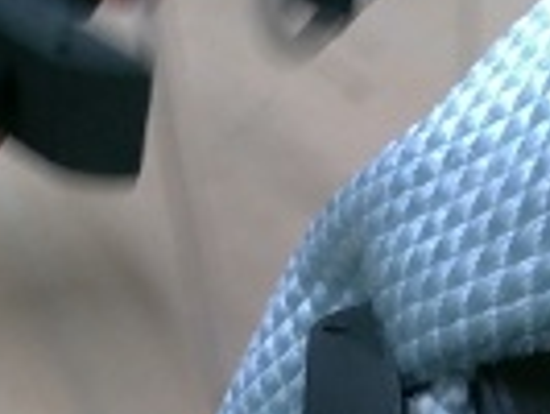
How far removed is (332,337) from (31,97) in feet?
0.206

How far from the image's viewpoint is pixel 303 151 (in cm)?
34.7

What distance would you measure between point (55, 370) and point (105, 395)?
0.066 feet

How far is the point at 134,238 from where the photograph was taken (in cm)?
31.5

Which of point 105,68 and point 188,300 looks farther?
point 188,300

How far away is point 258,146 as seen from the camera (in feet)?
1.156

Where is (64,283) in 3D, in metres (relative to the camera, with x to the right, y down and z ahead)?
(-0.069, 0.026, 0.300)

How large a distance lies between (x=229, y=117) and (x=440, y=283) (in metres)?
0.290

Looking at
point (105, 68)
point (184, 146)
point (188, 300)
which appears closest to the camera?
point (105, 68)

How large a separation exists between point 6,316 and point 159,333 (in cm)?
5.2

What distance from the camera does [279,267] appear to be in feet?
0.965

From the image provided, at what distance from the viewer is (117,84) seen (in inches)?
5.07

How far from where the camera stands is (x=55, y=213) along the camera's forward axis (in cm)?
33.3

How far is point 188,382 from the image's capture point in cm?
25.7

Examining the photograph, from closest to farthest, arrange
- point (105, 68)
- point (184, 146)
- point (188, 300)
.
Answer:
1. point (105, 68)
2. point (188, 300)
3. point (184, 146)

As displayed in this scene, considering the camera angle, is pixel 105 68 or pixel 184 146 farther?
pixel 184 146

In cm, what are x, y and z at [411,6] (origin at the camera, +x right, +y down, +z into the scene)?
(6.5, -9.4, 43.5)

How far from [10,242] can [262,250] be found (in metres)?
0.091

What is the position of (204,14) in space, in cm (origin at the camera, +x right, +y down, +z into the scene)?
(-3.3, -9.2, 45.1)

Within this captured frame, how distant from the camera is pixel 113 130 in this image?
5.19 inches

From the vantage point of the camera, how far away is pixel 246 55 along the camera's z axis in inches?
16.27
